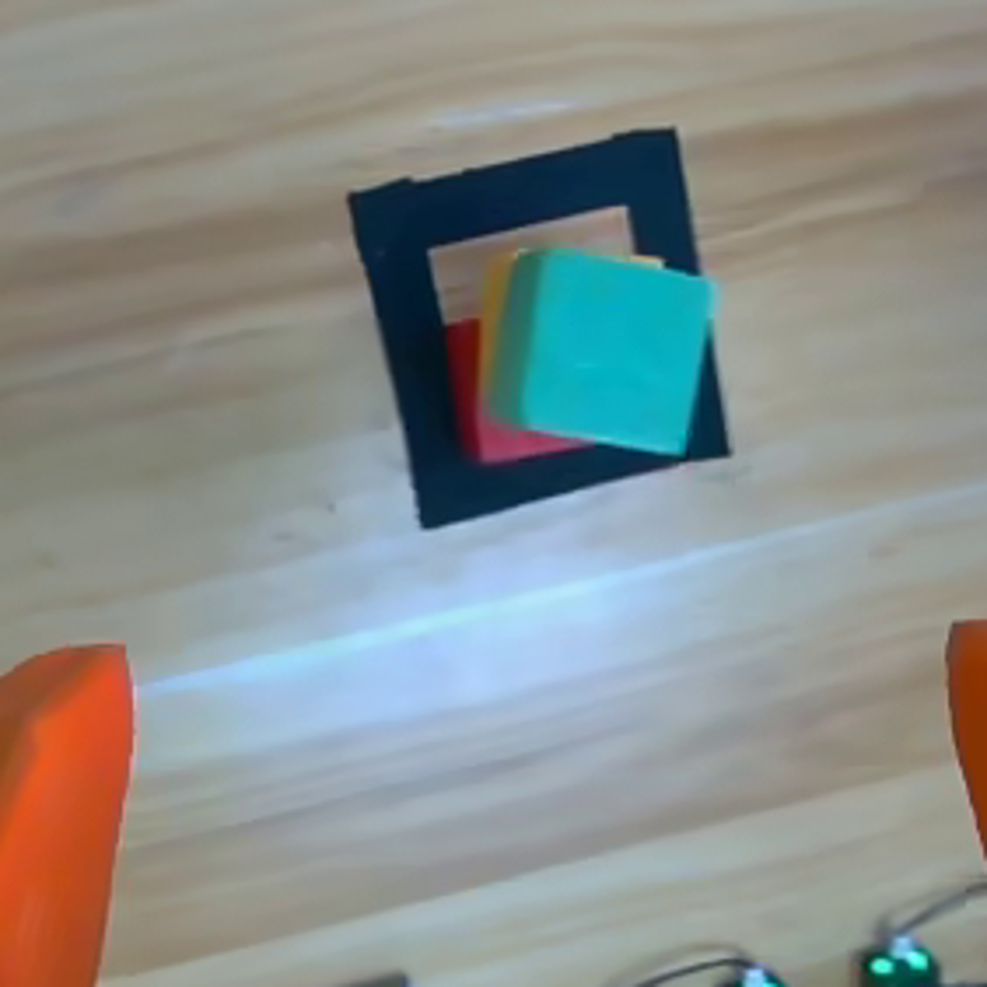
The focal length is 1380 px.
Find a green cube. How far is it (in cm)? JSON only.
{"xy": [600, 348], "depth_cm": 34.1}
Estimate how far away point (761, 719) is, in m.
0.455
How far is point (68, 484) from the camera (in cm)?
41.2
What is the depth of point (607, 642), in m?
0.443
